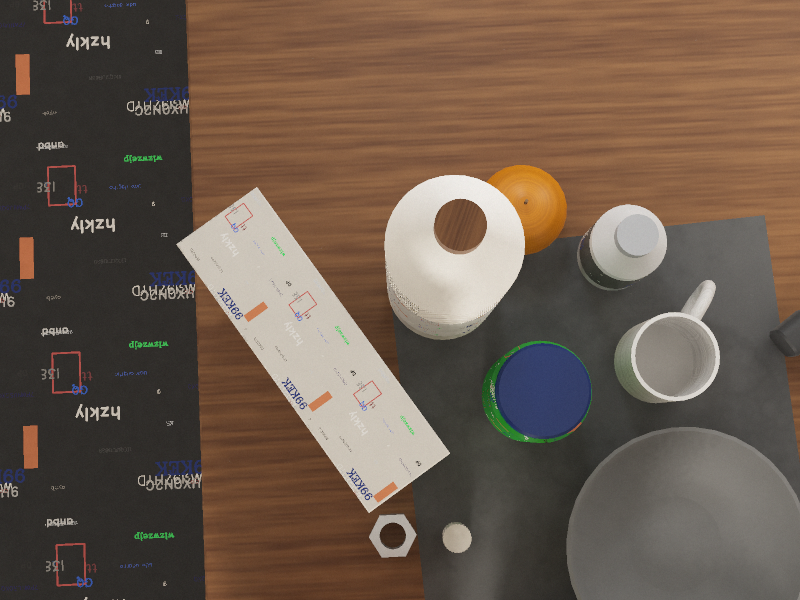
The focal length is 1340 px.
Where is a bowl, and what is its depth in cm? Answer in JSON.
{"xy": [685, 522], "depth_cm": 104.5}
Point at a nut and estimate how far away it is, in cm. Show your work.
Position in the image: (392, 550)
Edge pixels: (380, 515), (405, 555)
Size in pixels = √((405 − 380)² + (555 − 515)²) = 47 px
True size ≈ 3.6 cm
Depth = focal length × true size / size in pixels = 1340 × 3.6 / 47 = 102.6 cm
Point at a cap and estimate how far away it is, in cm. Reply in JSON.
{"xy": [456, 537], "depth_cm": 102.2}
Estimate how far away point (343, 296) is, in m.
1.066
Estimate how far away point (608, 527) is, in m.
1.041
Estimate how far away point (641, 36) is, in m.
1.088
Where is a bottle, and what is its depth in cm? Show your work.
Position in the image: (451, 255)
Edge pixels: (385, 257), (523, 257)
Size in pixels = 523 − 385 = 138 px
True size ≈ 8.6 cm
Depth = focal length × true size / size in pixels = 1340 × 8.6 / 138 = 83.5 cm
